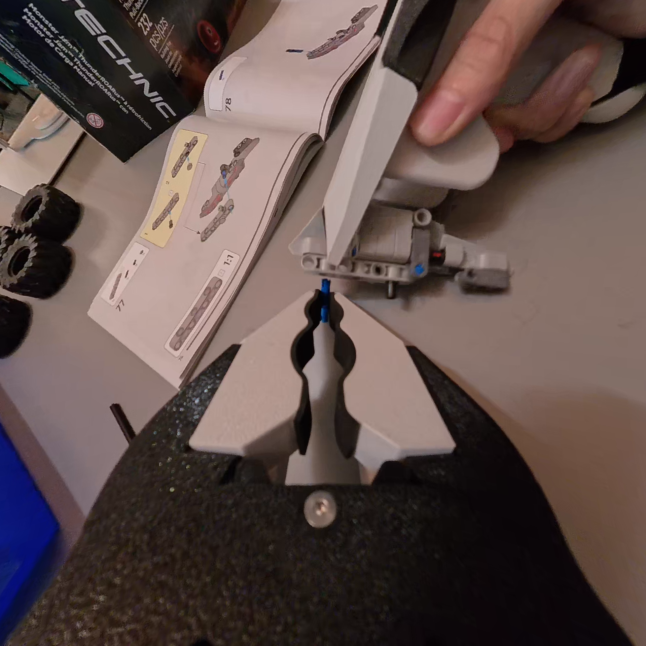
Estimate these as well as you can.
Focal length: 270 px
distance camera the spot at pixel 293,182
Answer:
18.5 cm from the camera.
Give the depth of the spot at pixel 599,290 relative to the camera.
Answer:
Its depth is about 11.9 cm.
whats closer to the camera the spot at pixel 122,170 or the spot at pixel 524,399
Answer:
The spot at pixel 524,399 is the nearer one.
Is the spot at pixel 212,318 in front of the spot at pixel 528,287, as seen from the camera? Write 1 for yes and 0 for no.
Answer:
0
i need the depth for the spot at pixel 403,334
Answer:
The camera is 14.1 cm from the spot at pixel 403,334.
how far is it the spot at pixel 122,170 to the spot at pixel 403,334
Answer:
Straight line: 31.4 cm.
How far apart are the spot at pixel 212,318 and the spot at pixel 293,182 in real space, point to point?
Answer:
Roughly 10.7 cm.
